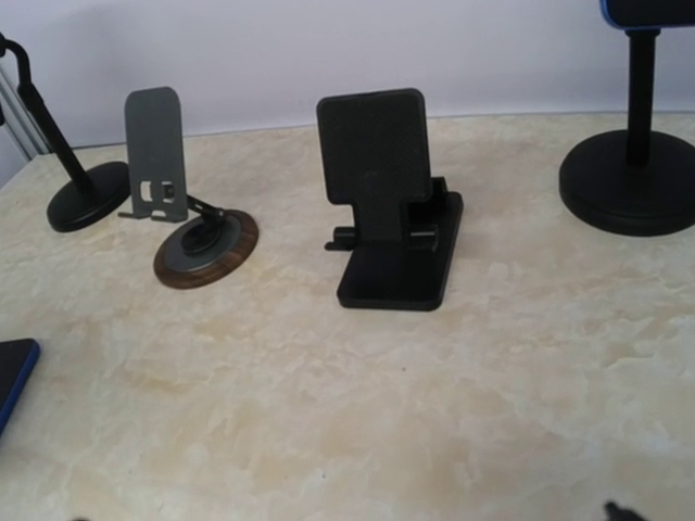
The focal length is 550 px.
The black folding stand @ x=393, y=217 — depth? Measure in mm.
338 mm

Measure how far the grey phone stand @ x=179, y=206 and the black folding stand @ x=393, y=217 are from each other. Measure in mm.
161 mm

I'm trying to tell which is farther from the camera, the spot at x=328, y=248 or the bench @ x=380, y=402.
the spot at x=328, y=248

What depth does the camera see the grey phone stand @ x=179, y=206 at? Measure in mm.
395 mm

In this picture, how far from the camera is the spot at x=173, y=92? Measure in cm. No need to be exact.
37 cm

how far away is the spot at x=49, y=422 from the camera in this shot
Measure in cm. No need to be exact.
36 cm

